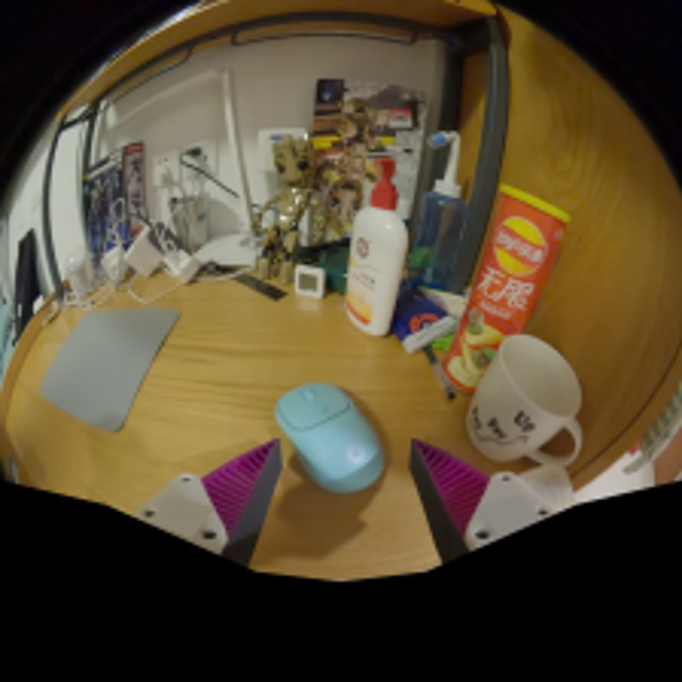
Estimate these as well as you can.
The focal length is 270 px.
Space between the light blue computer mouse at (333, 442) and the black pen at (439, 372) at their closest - 107 mm
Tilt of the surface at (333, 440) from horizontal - 7°
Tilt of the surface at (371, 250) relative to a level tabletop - 89°
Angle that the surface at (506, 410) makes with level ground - 89°
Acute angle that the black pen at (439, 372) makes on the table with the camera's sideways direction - 78°
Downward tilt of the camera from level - 41°
